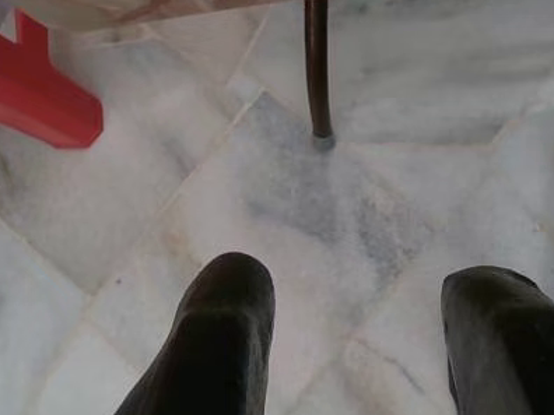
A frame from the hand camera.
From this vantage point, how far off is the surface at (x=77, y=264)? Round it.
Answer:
roughly 72 centimeters
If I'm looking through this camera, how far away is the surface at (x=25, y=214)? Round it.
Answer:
roughly 74 centimeters
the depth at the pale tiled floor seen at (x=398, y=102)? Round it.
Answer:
roughly 65 centimeters
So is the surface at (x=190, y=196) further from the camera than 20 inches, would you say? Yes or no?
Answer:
yes
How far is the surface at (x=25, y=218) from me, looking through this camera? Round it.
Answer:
roughly 74 centimeters
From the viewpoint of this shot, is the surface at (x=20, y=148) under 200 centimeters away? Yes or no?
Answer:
yes
